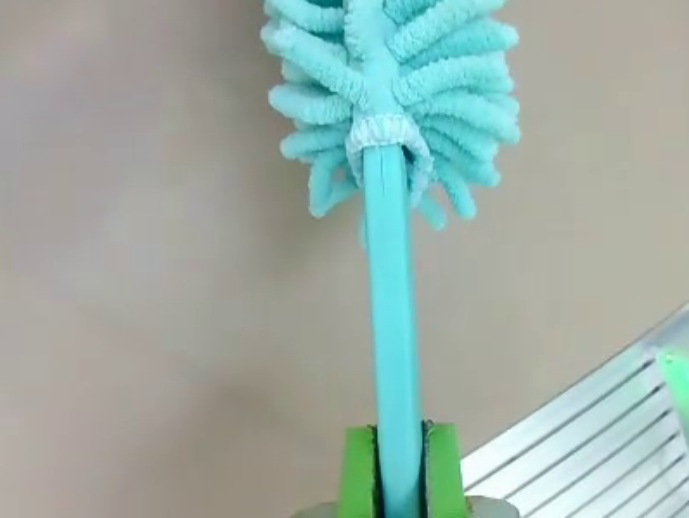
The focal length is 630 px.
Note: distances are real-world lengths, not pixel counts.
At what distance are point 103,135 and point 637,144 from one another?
1.071 feet

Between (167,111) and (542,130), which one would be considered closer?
(167,111)

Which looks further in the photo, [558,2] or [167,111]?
[558,2]

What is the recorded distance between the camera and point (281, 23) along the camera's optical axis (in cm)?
14.7

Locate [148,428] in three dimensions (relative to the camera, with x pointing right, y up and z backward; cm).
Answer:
(-10.6, -9.0, -31.9)

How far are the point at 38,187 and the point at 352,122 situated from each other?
0.23 meters

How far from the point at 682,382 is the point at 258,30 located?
50.2cm

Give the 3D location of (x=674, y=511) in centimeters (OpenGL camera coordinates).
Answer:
(34.6, -26.3, -56.0)

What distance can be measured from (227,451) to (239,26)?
23.1 centimetres

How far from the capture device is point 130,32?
1.024 ft

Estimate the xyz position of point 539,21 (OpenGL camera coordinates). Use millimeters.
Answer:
(121, 149, -362)

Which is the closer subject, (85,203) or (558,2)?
(85,203)

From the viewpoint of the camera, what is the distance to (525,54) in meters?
0.36

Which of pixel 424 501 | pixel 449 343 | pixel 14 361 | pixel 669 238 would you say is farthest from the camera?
pixel 669 238

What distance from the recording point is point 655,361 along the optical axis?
54.8 centimetres

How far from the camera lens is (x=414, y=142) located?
14.1 centimetres

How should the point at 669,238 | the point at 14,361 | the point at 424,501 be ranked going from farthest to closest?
the point at 669,238 > the point at 14,361 > the point at 424,501

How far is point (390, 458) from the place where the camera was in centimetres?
12.7

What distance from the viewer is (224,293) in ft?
1.07

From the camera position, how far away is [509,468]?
0.52 m

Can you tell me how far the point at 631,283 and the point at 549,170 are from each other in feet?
0.31

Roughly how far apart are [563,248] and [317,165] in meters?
0.25

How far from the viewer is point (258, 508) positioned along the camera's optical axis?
33.3cm
